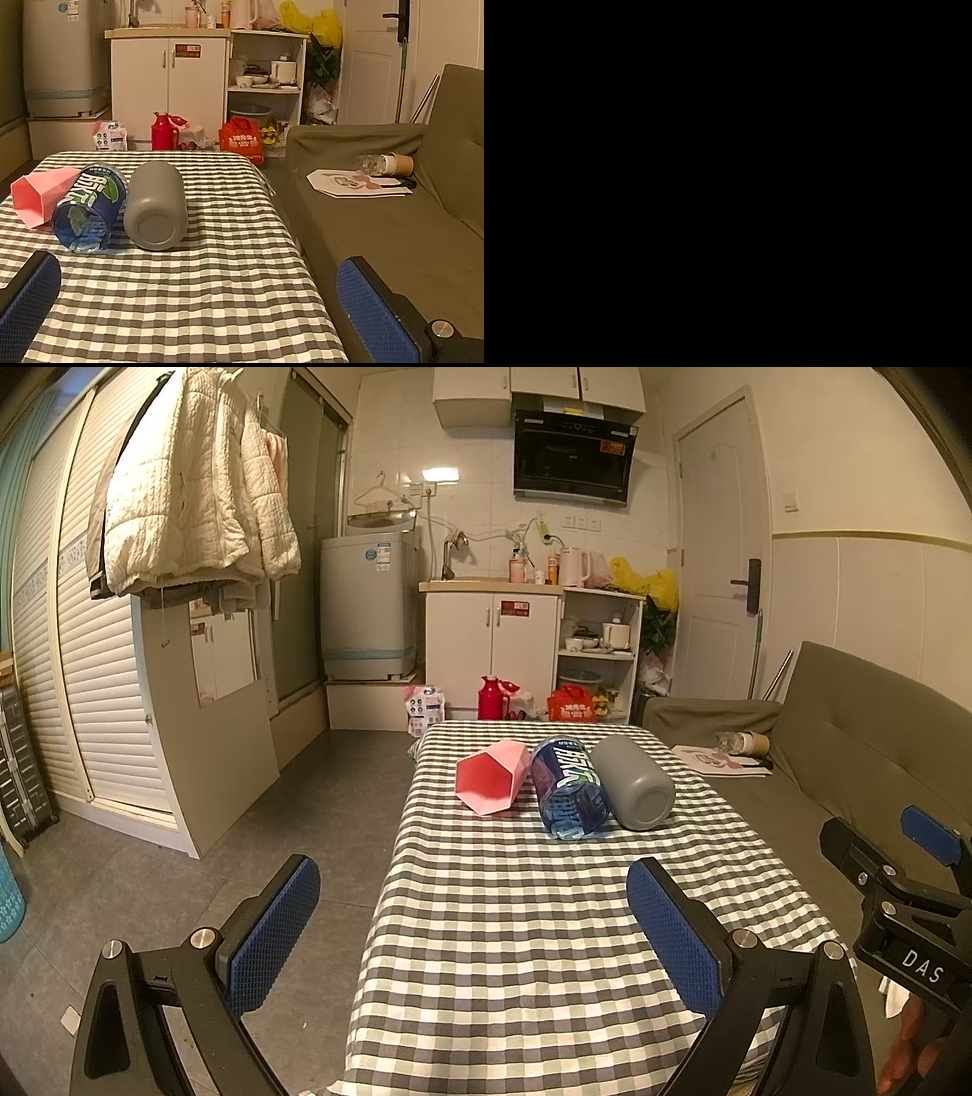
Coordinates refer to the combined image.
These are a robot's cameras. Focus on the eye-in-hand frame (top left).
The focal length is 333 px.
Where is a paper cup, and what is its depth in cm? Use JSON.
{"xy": [398, 165], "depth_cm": 103.8}
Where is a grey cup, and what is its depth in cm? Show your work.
Pixel: (155, 207)
Opposite edges: (125, 206), (187, 206)
Size in the image = 187 - 125 = 62 px
Real size ~ 6.5 cm
Depth = focal length * real size / size in the image = 333 * 6.5 / 62 = 34.9 cm
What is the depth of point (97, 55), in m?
1.919
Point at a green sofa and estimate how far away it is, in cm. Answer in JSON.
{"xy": [470, 229], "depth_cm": 71.1}
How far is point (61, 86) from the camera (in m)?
1.879
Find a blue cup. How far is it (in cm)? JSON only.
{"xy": [91, 210], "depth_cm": 31.9}
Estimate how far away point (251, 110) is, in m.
2.183
